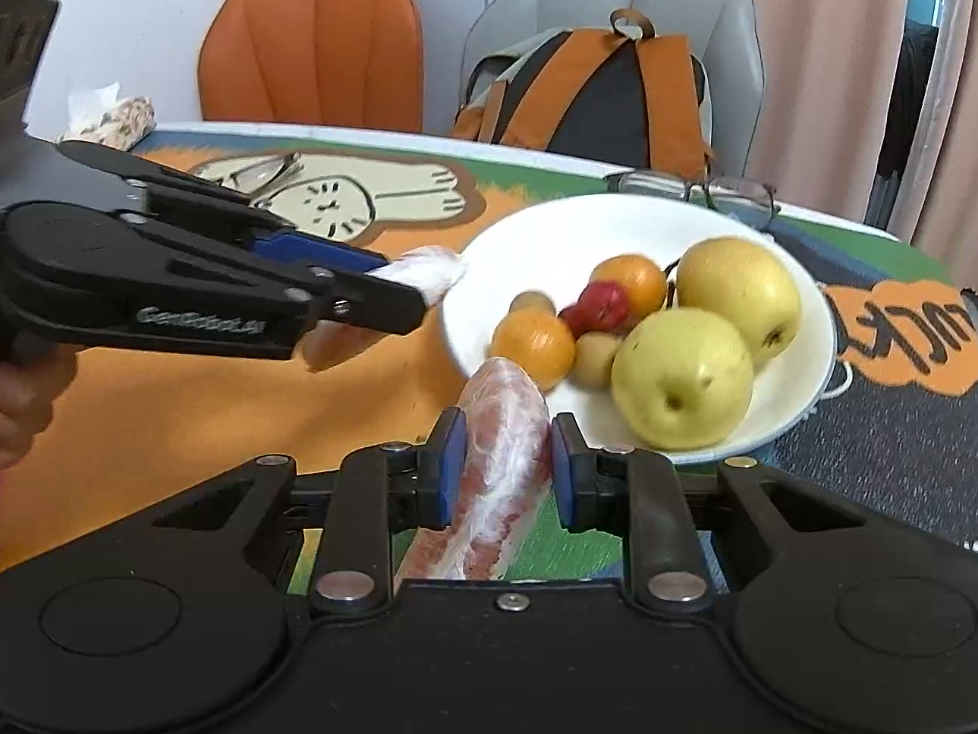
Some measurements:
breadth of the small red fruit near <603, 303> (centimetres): 2.5
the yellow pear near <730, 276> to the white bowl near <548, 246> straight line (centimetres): 11.9
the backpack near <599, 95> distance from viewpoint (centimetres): 69.5
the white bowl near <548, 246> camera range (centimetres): 34.0
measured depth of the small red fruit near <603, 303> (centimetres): 26.6
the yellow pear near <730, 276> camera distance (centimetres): 25.5
